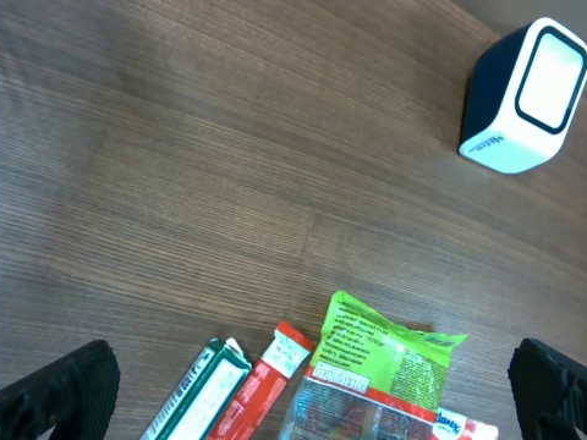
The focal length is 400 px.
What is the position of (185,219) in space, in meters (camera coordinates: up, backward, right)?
(0.000, -0.289, -0.077)

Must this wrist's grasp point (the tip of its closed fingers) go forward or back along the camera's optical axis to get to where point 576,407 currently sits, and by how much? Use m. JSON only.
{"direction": "back", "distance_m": 0.026}

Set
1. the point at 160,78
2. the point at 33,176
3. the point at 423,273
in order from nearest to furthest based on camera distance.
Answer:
the point at 33,176 → the point at 160,78 → the point at 423,273

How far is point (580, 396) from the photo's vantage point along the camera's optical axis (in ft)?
0.223

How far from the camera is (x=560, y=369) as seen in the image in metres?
0.074

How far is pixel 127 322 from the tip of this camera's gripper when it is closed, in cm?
20.8

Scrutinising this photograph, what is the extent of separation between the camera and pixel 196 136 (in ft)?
0.983

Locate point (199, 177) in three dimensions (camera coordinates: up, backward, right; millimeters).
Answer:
(31, -297, -68)

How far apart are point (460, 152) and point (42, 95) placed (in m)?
0.361

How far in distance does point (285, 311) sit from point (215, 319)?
5.3cm

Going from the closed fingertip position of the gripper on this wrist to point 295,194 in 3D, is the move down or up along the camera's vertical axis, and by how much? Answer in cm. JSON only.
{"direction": "up", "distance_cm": 5.4}

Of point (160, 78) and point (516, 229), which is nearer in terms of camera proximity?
point (160, 78)

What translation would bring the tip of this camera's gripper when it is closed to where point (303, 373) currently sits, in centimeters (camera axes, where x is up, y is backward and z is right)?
(-8.5, -21.2, 0.4)

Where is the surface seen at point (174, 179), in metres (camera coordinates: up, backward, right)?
(0.029, -0.290, -0.085)

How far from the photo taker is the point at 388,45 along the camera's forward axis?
38.1cm

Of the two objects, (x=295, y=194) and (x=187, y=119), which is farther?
(x=295, y=194)

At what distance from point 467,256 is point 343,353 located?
0.174m

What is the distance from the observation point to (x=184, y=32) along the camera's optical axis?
12.05 inches

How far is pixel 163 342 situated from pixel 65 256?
8.4 centimetres

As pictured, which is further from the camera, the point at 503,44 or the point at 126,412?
the point at 503,44

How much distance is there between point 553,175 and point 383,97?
248 mm

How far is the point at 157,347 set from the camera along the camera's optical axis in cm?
27.1

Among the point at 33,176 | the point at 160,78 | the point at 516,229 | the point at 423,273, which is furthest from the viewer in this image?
the point at 516,229

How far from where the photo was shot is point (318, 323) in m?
0.317

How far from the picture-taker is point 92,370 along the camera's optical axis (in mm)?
88

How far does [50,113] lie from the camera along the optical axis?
10.47 inches

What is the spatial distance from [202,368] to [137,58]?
221mm
